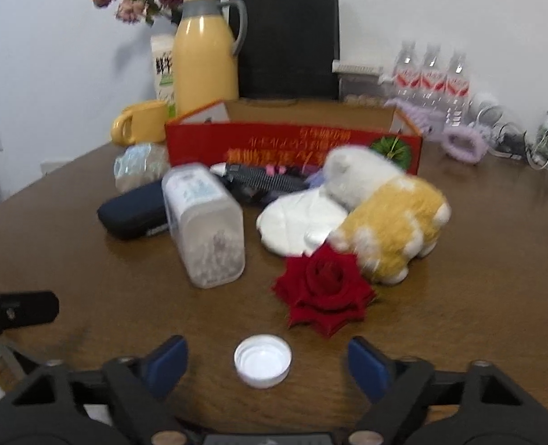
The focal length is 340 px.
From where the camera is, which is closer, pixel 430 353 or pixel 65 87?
pixel 430 353

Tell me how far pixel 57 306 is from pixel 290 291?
0.462ft

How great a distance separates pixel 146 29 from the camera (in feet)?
2.789

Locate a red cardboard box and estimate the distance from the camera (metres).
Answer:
(296,144), 0.400 metres

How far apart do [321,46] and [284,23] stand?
0.338 feet

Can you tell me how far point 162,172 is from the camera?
37.3 cm

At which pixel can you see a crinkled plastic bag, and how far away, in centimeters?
[138,165], 35.4 centimeters

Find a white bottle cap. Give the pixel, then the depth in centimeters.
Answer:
(263, 361), 16.6 centimeters

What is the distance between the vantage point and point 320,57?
67.3 centimetres

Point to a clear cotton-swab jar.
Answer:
(205, 230)

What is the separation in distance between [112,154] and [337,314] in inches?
21.31

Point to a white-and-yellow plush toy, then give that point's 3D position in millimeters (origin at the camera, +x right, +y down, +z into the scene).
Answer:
(395, 217), at (82, -5, 219)

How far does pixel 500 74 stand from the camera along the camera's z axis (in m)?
0.642

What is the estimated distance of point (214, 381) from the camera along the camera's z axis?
16.5cm

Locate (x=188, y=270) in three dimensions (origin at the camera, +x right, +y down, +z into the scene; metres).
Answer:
(-0.060, 0.033, 0.227)

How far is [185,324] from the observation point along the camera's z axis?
0.202 meters

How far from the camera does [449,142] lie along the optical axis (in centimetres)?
55.2

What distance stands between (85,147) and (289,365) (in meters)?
1.244

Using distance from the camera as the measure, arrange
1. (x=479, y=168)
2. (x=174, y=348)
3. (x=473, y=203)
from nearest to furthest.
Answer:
(x=174, y=348)
(x=473, y=203)
(x=479, y=168)

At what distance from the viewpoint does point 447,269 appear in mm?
250

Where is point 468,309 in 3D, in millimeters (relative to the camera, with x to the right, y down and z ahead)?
(142, 59, 208)

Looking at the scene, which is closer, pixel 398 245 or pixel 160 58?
pixel 398 245

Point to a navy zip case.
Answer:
[131,214]
